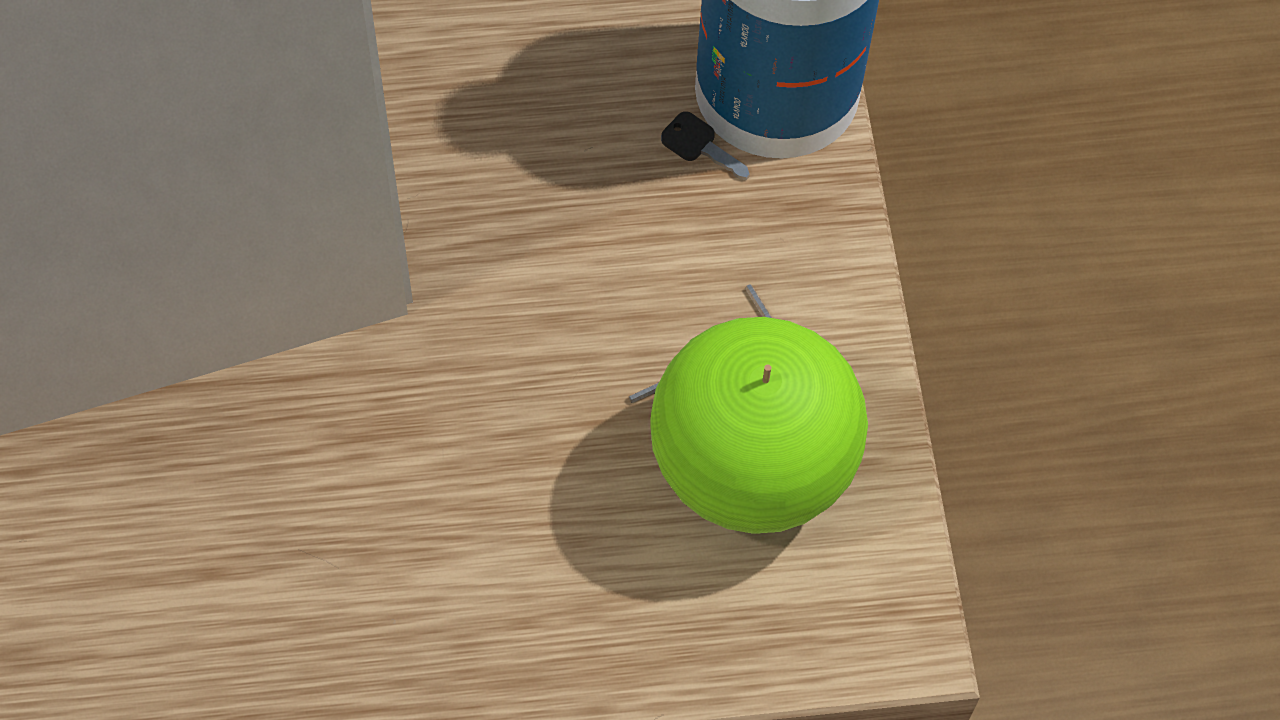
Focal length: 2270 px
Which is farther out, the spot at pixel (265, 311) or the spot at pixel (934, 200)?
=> The spot at pixel (934, 200).
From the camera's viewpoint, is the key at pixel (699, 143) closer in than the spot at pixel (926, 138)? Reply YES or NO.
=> YES.
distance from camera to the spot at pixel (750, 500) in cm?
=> 82.0 centimeters.
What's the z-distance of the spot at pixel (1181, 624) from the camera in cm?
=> 164.5 centimeters.
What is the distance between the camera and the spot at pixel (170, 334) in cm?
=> 86.0 centimeters.
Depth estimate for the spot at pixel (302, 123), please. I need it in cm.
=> 76.9 centimeters.
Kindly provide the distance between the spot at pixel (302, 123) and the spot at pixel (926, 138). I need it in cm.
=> 111.9 centimeters.
